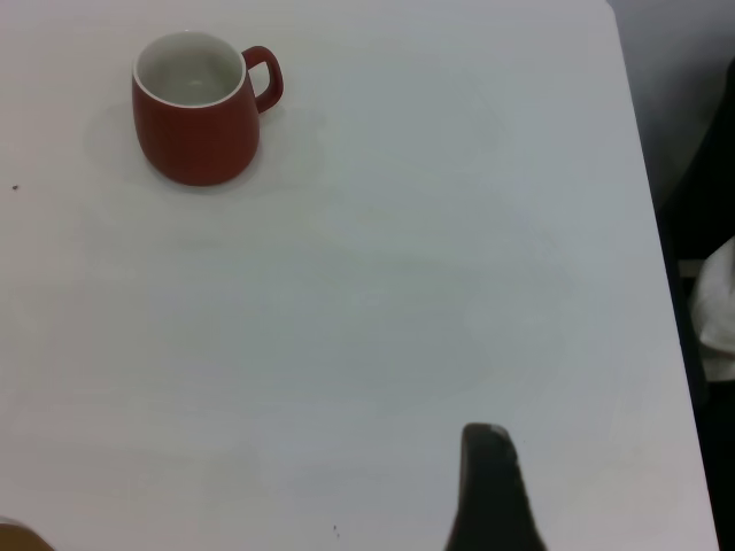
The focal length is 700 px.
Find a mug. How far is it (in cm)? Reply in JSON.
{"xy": [198, 108], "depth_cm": 47.9}
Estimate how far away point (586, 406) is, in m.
0.486
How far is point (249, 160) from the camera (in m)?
0.554
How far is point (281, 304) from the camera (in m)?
0.501
